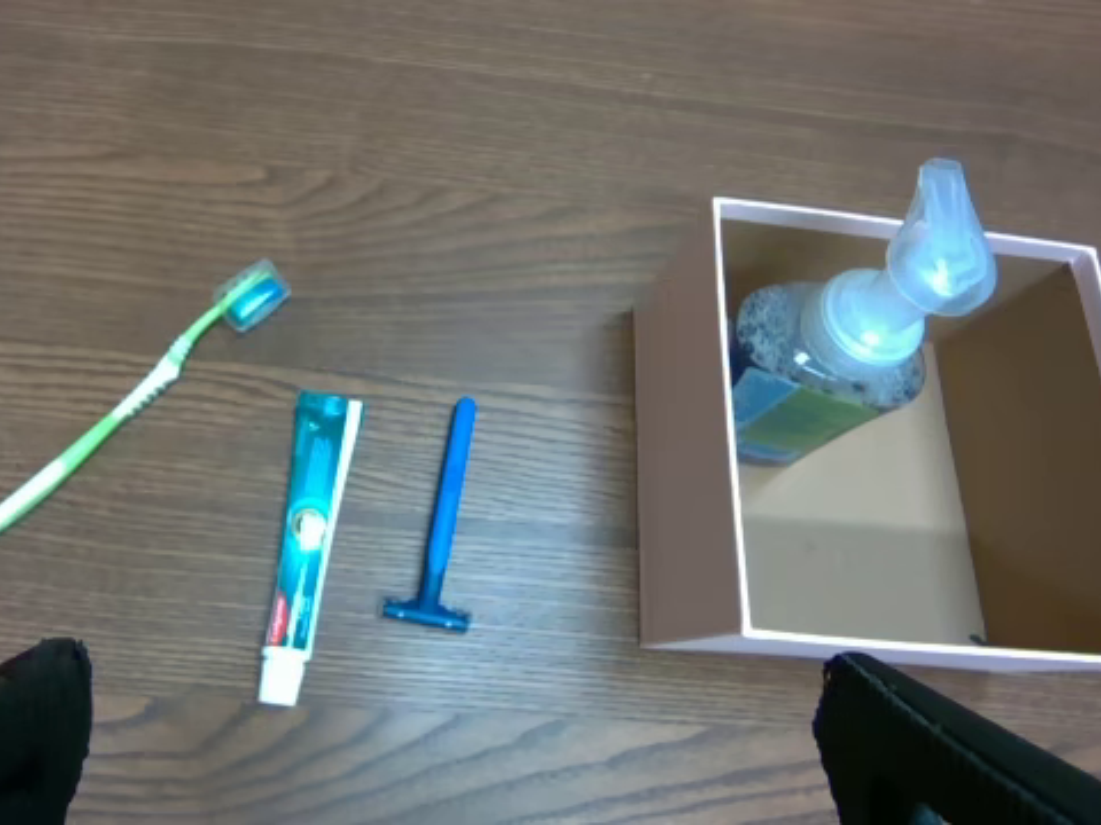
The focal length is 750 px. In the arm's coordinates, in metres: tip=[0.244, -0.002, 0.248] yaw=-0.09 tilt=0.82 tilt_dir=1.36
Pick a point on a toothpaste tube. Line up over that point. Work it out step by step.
Toothpaste tube: at (310, 544)
Where the gripper would land: (378, 689)
Error right in the picture ≈ -0.034 m
Error up in the picture ≈ 0.061 m
Picture right, in the arm's axes = (cos(yaw), sin(yaw)) = (cos(-0.09), sin(-0.09)) = (0.996, -0.090)
Picture up, in the arm's axes = (-sin(yaw), cos(yaw)) = (0.090, 0.996)
Move = error right × picture right + error up × picture up = -0.034 × (0.996, -0.090) + 0.061 × (0.090, 0.996) = (-0.028, 0.064) m
Target = tip + move = (0.244, -0.002) + (-0.028, 0.064) = (0.216, 0.062) m
Length of the move = √((-0.028)² + 0.064²) = 0.070 m
Lined up before moving (within 0.02 m)? 0.070 ≥ 0.02, so no
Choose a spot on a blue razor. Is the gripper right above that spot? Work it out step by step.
Blue razor: at (446, 516)
Where the gripper would land: (378, 689)
Error right in the picture ≈ 0.027 m
Error up in the picture ≈ 0.077 m
Picture right, in the arm's axes = (cos(yaw), sin(yaw)) = (cos(-0.09), sin(-0.09)) = (0.996, -0.090)
Picture up, in the arm's axes = (-sin(yaw), cos(yaw)) = (0.090, 0.996)
Move = error right × picture right + error up × picture up = 0.027 × (0.996, -0.090) + 0.077 × (0.090, 0.996) = (0.034, 0.074) m
Target = tip + move = (0.244, -0.002) + (0.034, 0.074) = (0.278, 0.072) m
Length of the move = √(0.034² + 0.074²) = 0.081 m
Lined up (within 0.02 m)? 0.081 ≥ 0.02, so no
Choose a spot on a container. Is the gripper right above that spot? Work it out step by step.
Container: at (691, 496)
Where the gripper would land: (378, 689)
Error right in the picture ≈ 0.125 m
Error up in the picture ≈ 0.078 m
Picture right, in the arm's axes = (cos(yaw), sin(yaw)) = (cos(-0.09), sin(-0.09)) = (0.996, -0.090)
Picture up, in the arm's axes = (-sin(yaw), cos(yaw)) = (0.090, 0.996)
Move = error right × picture right + error up × picture up = 0.125 × (0.996, -0.090) + 0.078 × (0.090, 0.996) = (0.132, 0.066) m
Target = tip + move = (0.244, -0.002) + (0.132, 0.066) = (0.376, 0.064) m
Length of the move = √(0.132² + 0.066²) = 0.148 m
Lined up (within 0.02 m)? 0.148 ≥ 0.02, so no
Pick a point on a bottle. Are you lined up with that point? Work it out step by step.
Bottle: at (842, 340)
Where the gripper would land: (378, 689)
Error right in the picture ≈ 0.167 m
Error up in the picture ≈ 0.128 m
Picture right, in the arm's axes = (cos(yaw), sin(yaw)) = (cos(-0.09), sin(-0.09)) = (0.996, -0.090)
Picture up, in the arm's axes = (-sin(yaw), cos(yaw)) = (0.090, 0.996)
Move = error right × picture right + error up × picture up = 0.167 × (0.996, -0.090) + 0.128 × (0.090, 0.996) = (0.178, 0.112) m
Target = tip + move = (0.244, -0.002) + (0.178, 0.112) = (0.422, 0.110) m
Length of the move = √(0.178² + 0.112²) = 0.210 m
Lined up (within 0.02 m)? 0.210 ≥ 0.02, so no
